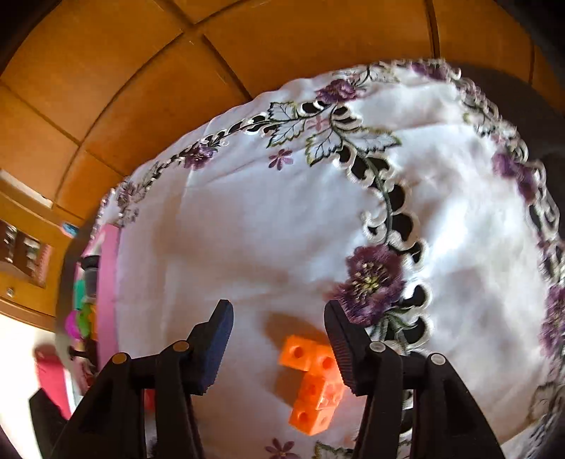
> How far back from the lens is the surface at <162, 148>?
40.1cm.
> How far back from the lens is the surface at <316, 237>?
16.4cm.
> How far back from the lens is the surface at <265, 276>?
17.0cm.
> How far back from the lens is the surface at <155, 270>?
22.8cm.
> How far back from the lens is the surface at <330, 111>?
20.3cm.
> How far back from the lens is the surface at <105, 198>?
44.4cm.
